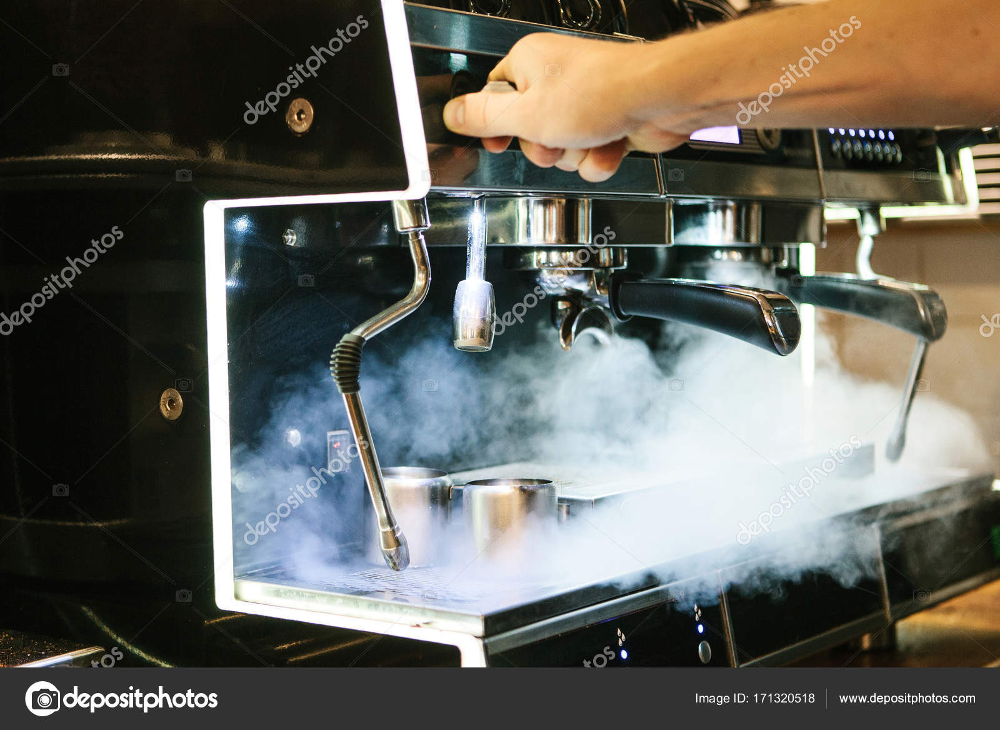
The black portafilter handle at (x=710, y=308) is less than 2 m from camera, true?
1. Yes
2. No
1. Yes
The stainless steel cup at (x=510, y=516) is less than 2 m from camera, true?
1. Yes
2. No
1. Yes
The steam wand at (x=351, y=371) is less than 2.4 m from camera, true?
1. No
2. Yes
2. Yes
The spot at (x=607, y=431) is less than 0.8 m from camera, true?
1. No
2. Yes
1. No
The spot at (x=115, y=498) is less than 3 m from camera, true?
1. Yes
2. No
1. Yes
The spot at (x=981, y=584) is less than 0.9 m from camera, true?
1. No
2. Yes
1. No
